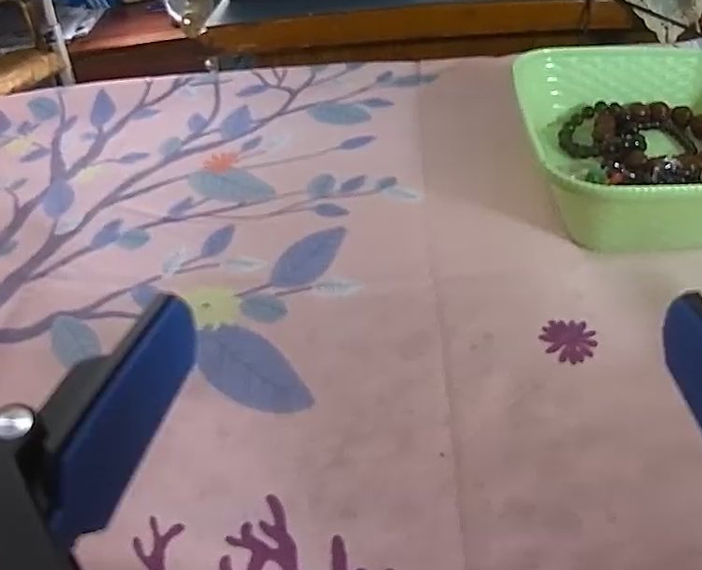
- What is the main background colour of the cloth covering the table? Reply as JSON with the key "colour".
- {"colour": "pink"}
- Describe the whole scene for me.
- A table is covered with a cloth printed with branches, leaves and flowers, and a plastic container holding beaded jewellery sits at the upper right. The jaws of a gripper reach in from the left and right edges. Wooden furniture and some clutter are visible in the background.
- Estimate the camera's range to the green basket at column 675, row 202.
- ~9.2 inches
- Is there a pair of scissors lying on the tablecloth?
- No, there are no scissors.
